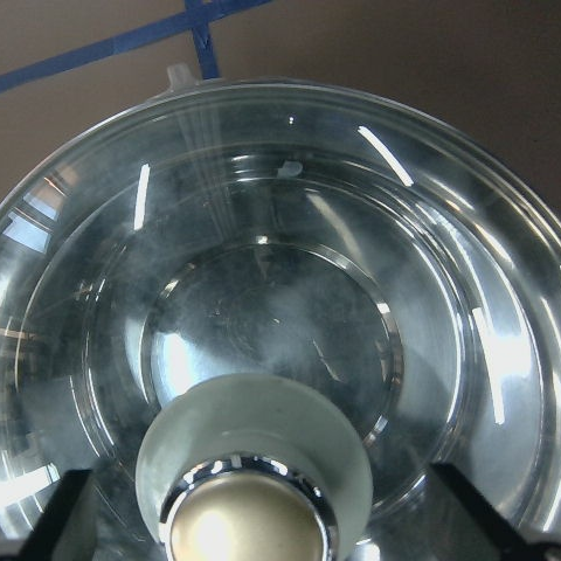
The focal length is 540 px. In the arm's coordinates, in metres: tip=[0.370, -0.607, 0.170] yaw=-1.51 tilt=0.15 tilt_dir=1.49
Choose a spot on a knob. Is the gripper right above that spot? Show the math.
Knob: pixel (246, 528)
Where the gripper would land: (256, 479)
Gap right in the picture ≈ 0.000 m
Gap up in the picture ≈ 0.001 m
Picture right, in the arm's axes = (cos(yaw), sin(yaw)) = (cos(-1.51), sin(-1.51)) = (0.061, -0.998)
Picture up, in the arm's axes = (-sin(yaw), cos(yaw)) = (0.998, 0.061)
Move = gap right × picture right + gap up × picture up = 0.000 × (0.061, -0.998) + 0.001 × (0.998, 0.061) = (0.001, 0.000) m
Target = tip + move = (0.370, -0.607) + (0.001, 0.000) = (0.371, -0.607) m
Distance to move = √(0.001² + 0.000²) = 0.001 m
Lined up (within 0.02 m)? 0.001 < 0.02, so yes
